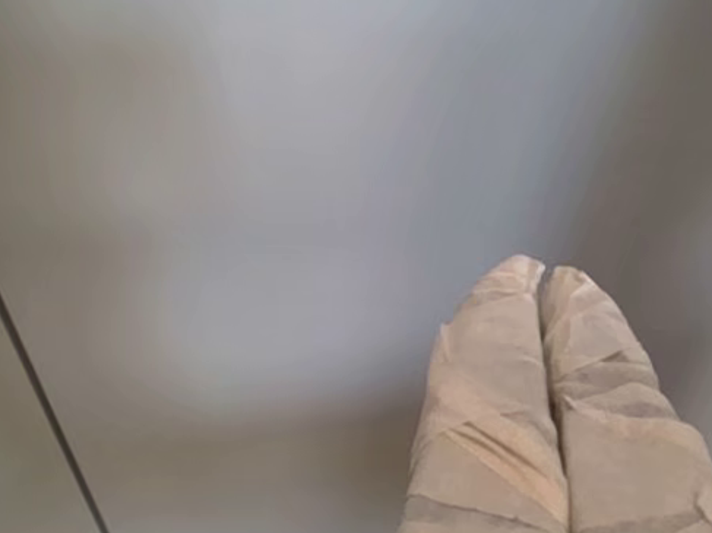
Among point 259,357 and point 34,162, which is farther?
point 259,357

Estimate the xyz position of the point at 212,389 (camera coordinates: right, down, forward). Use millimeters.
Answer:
(-80, 69, 543)

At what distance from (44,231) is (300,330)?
14.1 cm

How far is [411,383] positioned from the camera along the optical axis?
57.4 centimetres

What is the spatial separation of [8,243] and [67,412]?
0.389 ft

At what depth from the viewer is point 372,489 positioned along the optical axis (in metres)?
0.634

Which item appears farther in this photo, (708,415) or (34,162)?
(708,415)

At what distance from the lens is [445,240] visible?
1.667ft

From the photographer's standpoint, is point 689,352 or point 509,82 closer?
point 509,82

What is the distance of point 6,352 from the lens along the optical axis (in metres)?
0.500

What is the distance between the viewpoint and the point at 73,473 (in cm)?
57.0

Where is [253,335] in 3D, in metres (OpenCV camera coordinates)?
(-0.055, 0.038, 0.524)

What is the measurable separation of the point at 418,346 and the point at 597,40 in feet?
0.657

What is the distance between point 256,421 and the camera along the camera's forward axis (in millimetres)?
569

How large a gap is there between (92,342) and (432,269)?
0.590 ft

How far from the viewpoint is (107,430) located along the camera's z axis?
54.9 cm

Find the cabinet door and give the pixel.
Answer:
(338, 135)

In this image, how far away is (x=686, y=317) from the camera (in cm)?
58.5
